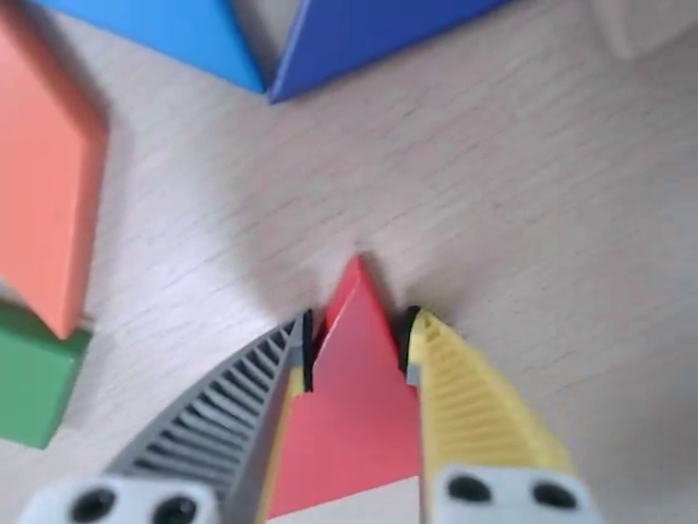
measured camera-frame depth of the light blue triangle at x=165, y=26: 8 cm
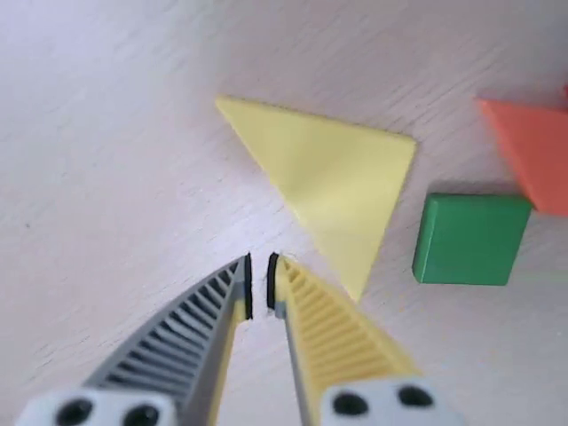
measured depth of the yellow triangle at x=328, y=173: 14 cm
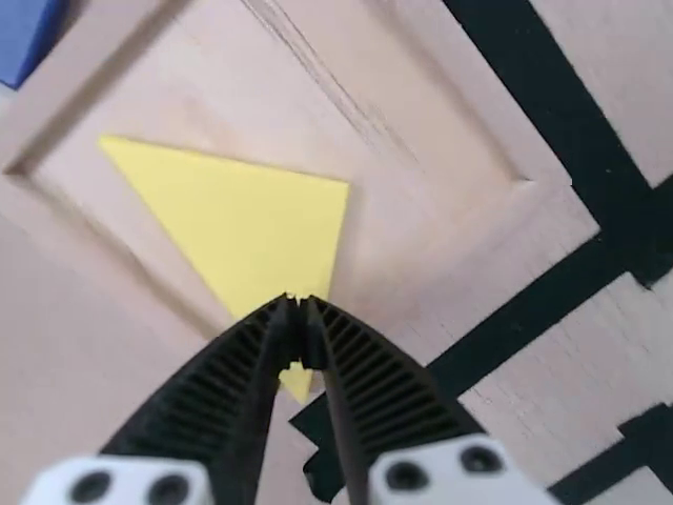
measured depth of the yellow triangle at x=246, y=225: 14 cm
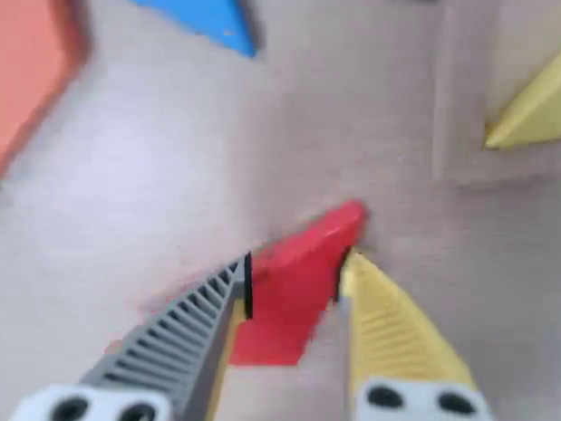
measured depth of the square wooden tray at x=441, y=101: 10 cm
